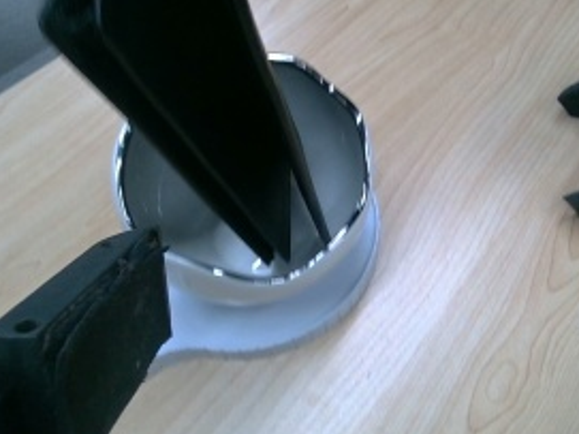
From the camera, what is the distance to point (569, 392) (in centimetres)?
23.4

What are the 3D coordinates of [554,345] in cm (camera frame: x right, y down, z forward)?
(14.9, 7.2, 24.8)

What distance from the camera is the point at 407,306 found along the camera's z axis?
27.3 cm

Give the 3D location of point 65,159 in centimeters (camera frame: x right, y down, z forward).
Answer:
(-17.6, -4.5, 37.9)

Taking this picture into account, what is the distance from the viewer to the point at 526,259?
10.93 inches

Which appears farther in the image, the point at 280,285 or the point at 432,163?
the point at 432,163

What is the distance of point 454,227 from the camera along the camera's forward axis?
298 millimetres

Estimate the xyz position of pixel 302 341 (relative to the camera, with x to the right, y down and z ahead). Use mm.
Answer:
(8, 71, 265)

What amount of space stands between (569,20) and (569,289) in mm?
270

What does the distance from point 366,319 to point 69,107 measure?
314 millimetres

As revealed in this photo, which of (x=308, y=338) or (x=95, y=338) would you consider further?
(x=308, y=338)

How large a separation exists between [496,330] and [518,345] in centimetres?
1.4

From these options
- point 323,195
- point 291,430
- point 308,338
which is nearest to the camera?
point 291,430

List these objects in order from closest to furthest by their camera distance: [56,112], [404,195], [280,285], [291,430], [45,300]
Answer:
[45,300], [280,285], [291,430], [404,195], [56,112]

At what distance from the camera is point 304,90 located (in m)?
0.263

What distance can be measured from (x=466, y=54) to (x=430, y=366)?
271 millimetres

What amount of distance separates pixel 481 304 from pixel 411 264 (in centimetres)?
4.8

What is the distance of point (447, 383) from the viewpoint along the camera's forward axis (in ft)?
0.807

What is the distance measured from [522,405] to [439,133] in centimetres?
19.6

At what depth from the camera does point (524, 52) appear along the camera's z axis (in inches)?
14.95

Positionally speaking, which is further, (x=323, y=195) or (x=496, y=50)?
(x=496, y=50)

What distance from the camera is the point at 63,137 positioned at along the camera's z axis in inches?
15.48

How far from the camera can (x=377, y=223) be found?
293 mm
